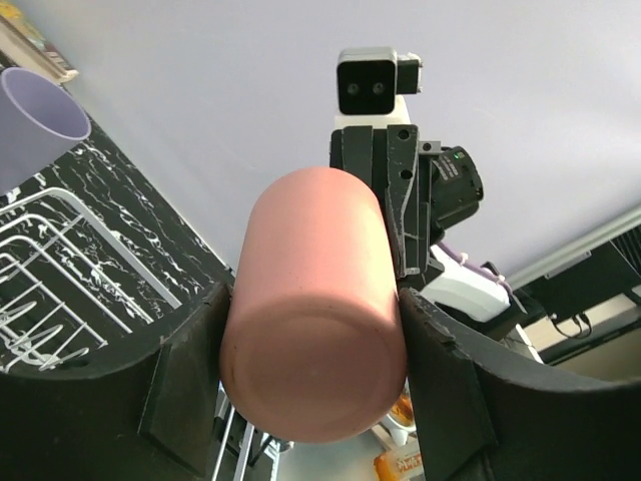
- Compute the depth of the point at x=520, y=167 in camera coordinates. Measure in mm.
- Along the camera's viewing axis, the point at x=520, y=167 is 769 millimeters out.
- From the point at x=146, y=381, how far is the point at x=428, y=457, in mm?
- The estimated distance from the point at x=428, y=457 to the point at x=146, y=381 is 79 millimeters.
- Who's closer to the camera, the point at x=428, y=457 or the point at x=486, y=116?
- From the camera's viewpoint, the closer of the point at x=428, y=457 and the point at x=486, y=116 is the point at x=428, y=457.
